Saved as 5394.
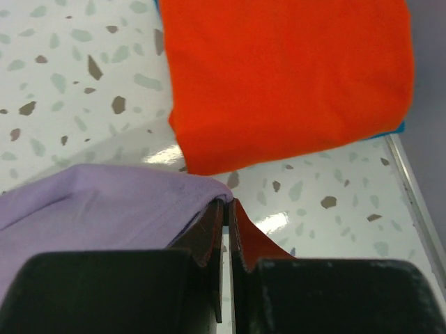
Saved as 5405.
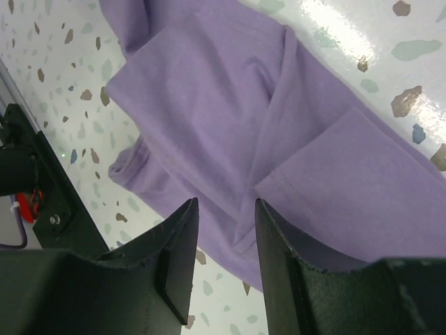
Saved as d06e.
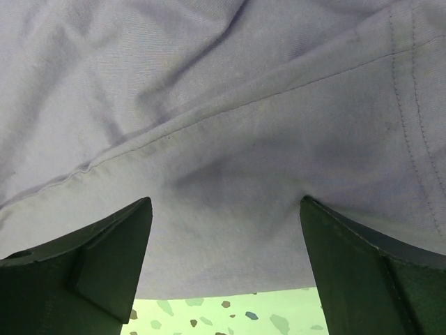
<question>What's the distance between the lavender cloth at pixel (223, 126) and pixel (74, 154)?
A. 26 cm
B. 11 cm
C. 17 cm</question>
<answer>B.</answer>
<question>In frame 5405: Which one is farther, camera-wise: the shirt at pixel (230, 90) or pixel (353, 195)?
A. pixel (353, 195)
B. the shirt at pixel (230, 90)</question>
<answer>B.</answer>
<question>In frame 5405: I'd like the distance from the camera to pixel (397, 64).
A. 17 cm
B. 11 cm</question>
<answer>A.</answer>
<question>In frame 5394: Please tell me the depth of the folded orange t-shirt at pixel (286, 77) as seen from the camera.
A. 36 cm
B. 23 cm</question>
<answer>B.</answer>
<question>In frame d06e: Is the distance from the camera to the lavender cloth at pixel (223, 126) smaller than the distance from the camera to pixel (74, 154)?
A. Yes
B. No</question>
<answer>A.</answer>
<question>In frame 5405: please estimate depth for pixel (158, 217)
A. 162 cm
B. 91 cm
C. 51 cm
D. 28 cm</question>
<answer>D.</answer>
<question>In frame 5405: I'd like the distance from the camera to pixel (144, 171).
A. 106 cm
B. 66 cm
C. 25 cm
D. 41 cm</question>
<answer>C.</answer>
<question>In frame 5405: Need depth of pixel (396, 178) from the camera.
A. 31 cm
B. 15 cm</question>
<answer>B.</answer>
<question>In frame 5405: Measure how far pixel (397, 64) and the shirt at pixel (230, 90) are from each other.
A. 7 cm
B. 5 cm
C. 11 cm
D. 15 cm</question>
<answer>C.</answer>
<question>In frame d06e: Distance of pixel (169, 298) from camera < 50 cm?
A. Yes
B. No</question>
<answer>A.</answer>
